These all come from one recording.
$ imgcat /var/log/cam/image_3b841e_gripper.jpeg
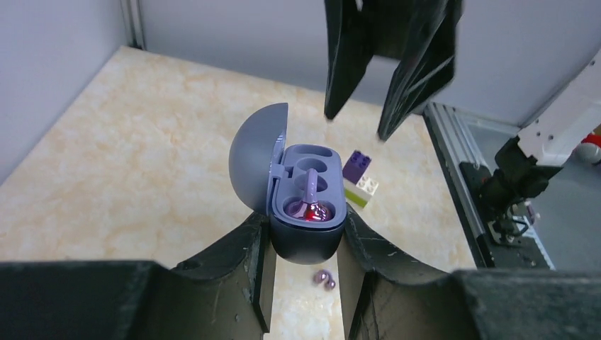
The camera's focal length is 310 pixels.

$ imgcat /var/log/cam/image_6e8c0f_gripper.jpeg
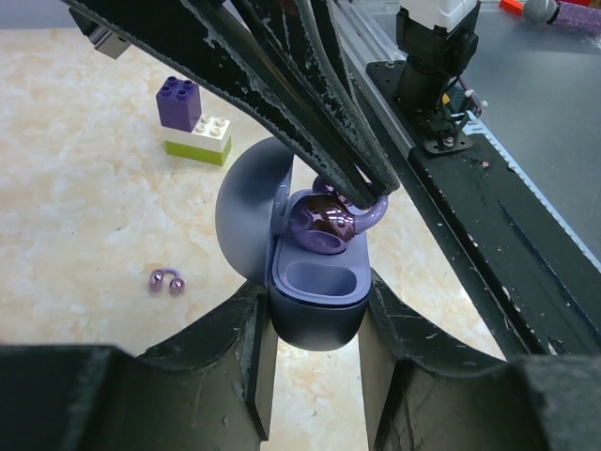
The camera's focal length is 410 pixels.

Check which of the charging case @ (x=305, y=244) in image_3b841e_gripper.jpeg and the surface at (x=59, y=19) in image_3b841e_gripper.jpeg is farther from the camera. surface at (x=59, y=19) in image_3b841e_gripper.jpeg
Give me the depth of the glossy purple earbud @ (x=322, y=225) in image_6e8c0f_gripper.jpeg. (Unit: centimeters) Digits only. 10.6
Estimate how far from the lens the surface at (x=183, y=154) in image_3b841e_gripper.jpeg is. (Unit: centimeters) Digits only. 50.0
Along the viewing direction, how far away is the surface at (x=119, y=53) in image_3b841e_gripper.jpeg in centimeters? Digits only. 62.2
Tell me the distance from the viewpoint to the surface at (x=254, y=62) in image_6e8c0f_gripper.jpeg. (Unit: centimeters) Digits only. 8.2
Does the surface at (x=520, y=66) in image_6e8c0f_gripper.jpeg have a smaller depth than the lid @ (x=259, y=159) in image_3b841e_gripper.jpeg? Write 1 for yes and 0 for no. 0
